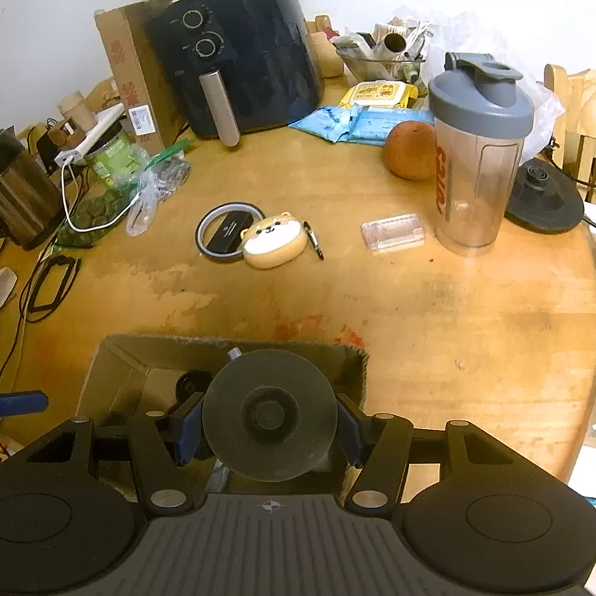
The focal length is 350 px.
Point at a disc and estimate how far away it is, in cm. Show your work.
Location: (270, 412)
Endpoints: (202, 415), (337, 415)
Size in pixels = 337 − 202 = 135 px
Real size ≈ 5.0 cm
Distance = focal length × real size ÷ size in pixels = 350 × 5.0 ÷ 135 = 13.0 cm
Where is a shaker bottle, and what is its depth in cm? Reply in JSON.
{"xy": [484, 117], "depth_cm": 17.5}
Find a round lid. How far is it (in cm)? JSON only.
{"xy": [477, 96], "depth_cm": 17.3}
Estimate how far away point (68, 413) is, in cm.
35.9
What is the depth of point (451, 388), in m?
0.258
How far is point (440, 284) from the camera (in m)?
0.309
